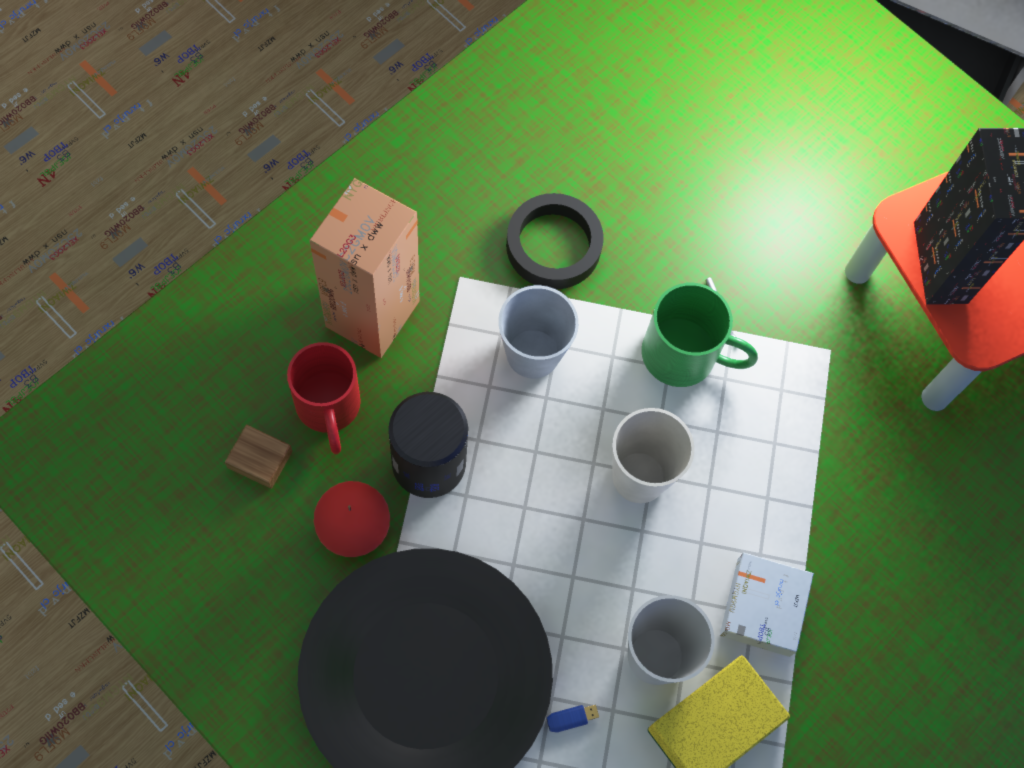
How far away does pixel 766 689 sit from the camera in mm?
1271

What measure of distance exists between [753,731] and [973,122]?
2.445ft

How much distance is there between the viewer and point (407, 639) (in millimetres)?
1303

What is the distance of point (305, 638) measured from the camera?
4.214ft

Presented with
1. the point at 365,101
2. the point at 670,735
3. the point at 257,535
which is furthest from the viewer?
the point at 365,101

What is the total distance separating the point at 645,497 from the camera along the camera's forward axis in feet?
4.374

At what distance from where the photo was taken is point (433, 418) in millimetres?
1272

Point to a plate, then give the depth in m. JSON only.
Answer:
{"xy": [425, 666], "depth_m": 1.295}

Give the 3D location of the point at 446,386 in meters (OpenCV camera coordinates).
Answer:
(-0.067, 0.003, 1.402)

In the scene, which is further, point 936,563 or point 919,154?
point 919,154

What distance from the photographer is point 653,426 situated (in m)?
1.328

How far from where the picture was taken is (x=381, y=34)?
2.376 meters

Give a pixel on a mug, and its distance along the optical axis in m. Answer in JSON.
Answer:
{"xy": [694, 331], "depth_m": 1.434}

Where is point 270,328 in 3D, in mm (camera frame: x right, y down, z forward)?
(-250, -57, 1416)

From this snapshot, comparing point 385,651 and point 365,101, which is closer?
point 385,651

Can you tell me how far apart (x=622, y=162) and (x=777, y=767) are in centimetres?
65.6

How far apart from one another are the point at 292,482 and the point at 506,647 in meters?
0.268

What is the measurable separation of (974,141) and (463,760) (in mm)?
719

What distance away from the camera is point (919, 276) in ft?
4.363
